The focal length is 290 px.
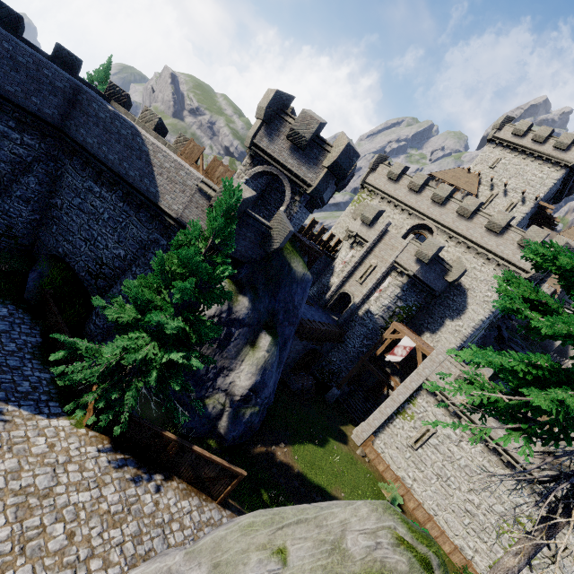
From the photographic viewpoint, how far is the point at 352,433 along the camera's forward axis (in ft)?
83.3

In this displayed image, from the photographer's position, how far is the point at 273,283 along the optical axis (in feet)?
58.1

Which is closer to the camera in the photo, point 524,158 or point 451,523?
point 451,523

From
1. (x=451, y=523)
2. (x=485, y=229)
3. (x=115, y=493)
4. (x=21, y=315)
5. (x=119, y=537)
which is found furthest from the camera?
(x=485, y=229)

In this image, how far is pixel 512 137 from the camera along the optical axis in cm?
3794

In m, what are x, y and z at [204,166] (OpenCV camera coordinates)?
(-20.71, -30.45, 72.44)

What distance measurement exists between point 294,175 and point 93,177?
11.5 meters

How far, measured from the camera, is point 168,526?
9.68m

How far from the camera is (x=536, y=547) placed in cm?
481

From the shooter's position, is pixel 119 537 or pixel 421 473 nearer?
pixel 119 537

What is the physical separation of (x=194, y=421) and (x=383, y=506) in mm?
11824

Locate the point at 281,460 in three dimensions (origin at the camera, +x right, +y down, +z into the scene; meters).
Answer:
(-0.36, 10.63, 17.58)

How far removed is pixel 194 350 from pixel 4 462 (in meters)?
6.10

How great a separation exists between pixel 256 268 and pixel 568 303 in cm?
7957

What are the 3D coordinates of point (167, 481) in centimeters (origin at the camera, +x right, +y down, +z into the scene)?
(-457, 742, 1096)

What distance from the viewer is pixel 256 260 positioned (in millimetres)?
17062

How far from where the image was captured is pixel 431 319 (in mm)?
28812

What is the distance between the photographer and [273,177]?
22.5 metres

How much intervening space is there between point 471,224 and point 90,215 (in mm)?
31675

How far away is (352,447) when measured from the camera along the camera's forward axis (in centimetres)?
2355

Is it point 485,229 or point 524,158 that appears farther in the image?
point 524,158

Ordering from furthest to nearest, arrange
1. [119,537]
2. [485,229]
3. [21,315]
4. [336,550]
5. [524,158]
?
[524,158]
[485,229]
[21,315]
[119,537]
[336,550]

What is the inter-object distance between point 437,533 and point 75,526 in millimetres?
23621
